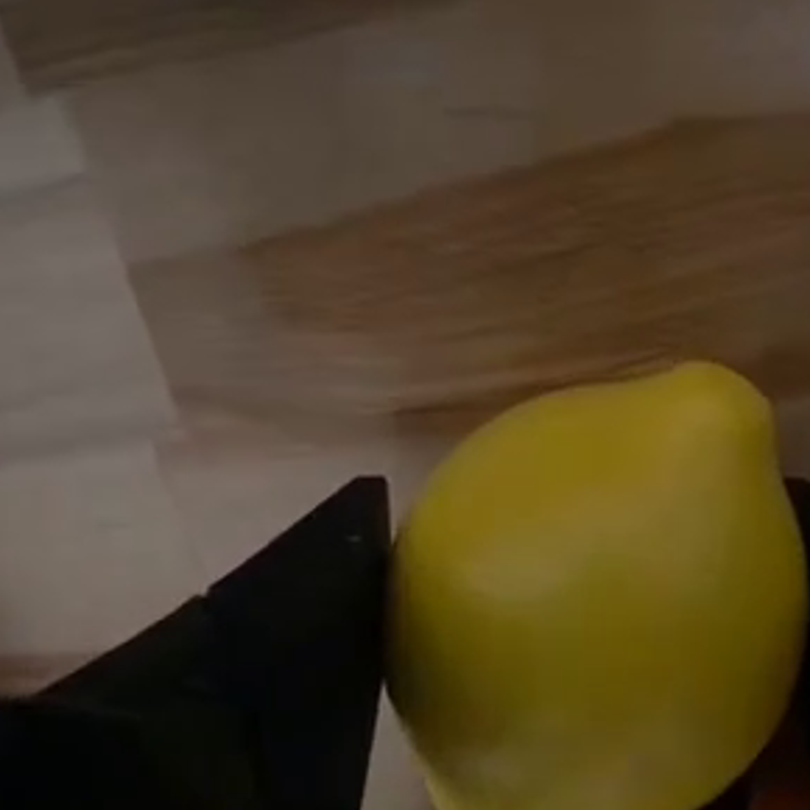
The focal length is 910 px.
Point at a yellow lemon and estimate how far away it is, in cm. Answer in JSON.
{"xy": [599, 601], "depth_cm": 8.3}
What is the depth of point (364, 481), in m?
0.104
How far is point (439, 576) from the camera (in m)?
0.088
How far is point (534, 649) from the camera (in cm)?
8.4
